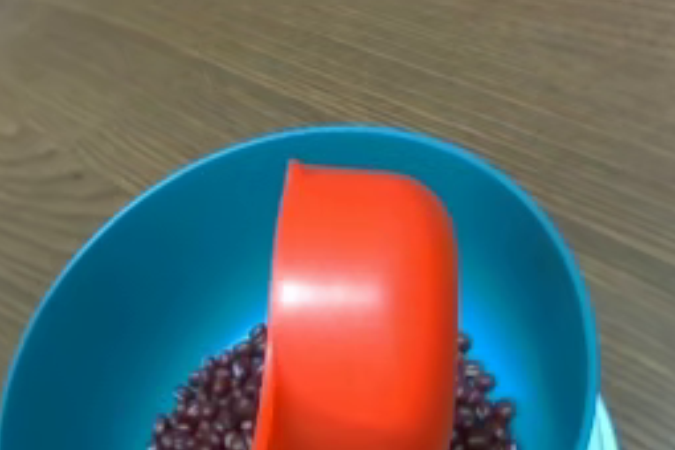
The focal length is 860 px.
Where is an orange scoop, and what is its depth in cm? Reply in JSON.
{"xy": [363, 316], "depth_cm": 13.1}
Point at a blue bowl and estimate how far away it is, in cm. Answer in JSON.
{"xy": [157, 297], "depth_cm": 29.6}
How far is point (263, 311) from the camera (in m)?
0.31
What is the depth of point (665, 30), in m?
0.38
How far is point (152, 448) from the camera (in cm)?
29.1
